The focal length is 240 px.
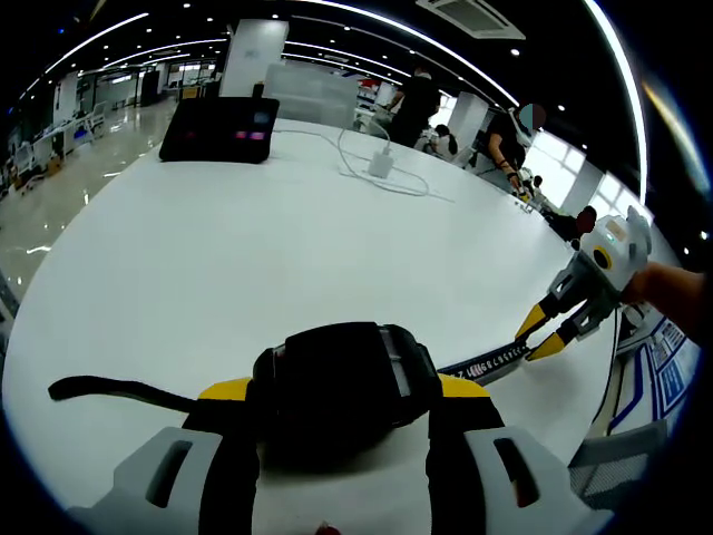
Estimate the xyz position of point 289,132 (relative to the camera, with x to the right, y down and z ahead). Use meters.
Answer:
(-0.192, -0.437, 0.629)

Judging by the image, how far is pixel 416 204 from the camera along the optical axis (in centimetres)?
43.7

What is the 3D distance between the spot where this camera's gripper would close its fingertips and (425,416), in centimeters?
7.8

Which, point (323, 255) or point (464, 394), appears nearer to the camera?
point (464, 394)

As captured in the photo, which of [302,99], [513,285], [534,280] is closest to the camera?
[513,285]

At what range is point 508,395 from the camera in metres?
0.173

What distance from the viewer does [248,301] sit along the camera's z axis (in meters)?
0.177

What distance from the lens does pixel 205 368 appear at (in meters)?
0.127

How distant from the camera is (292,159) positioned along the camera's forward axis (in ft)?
1.435

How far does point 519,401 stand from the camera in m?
0.168

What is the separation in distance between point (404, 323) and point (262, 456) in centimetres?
16.1

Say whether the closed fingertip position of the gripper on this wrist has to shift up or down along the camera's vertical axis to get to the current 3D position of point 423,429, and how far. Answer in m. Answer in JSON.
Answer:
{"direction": "down", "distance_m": 0.057}

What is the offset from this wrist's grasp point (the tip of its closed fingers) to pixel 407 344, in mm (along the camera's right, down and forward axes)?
(19, -29, -26)

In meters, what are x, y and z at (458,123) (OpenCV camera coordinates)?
(2.683, -3.675, 4.539)

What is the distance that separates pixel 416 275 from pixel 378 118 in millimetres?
2947

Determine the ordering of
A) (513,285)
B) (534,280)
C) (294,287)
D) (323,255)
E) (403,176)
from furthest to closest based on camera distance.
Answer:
(403,176) > (534,280) > (513,285) > (323,255) > (294,287)

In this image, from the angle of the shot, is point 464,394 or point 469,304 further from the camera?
point 469,304

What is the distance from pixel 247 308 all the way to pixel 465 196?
69.7cm

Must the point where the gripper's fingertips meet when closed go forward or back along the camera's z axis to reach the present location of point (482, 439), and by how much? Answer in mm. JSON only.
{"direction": "back", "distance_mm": 63}

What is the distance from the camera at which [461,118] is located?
4.418 m

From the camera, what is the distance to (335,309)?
7.82 inches

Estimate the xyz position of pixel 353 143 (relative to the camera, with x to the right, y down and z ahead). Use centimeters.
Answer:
(1.2, -43.0, 70.8)

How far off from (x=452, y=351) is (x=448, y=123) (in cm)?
640.1

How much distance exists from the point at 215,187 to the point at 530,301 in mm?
537

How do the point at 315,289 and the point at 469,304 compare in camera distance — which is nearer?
the point at 315,289

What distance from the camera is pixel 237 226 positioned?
9.39 inches

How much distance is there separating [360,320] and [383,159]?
1.254 feet
